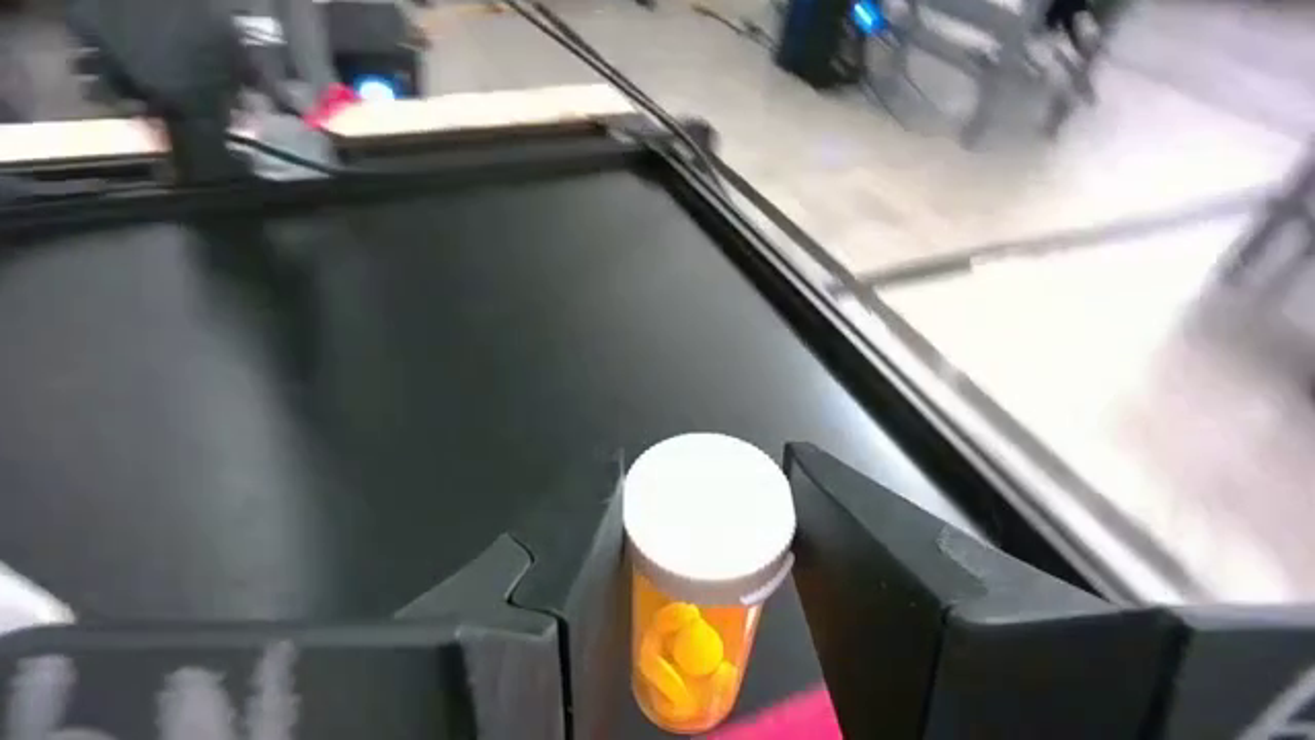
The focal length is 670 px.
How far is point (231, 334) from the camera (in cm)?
40.0
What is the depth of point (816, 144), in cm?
264.6
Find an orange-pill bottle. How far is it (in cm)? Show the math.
Position in the image: (705, 492)
Edges: (633, 583), (777, 583)
Span in pixels = 777 − 633 = 144 px
Real span ≈ 2.0 cm
Depth = focal length × real span / span in pixels = 670 × 2.0 / 144 = 9.3 cm
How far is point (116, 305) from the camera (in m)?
0.407
